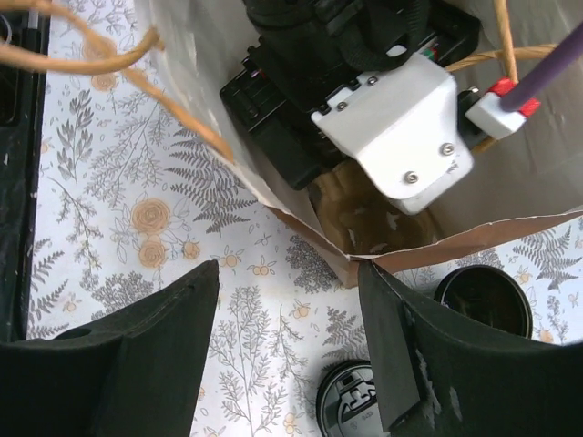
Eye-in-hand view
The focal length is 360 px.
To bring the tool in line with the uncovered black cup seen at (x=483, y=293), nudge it right.
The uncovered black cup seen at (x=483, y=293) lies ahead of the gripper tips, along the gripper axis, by 3 inches.
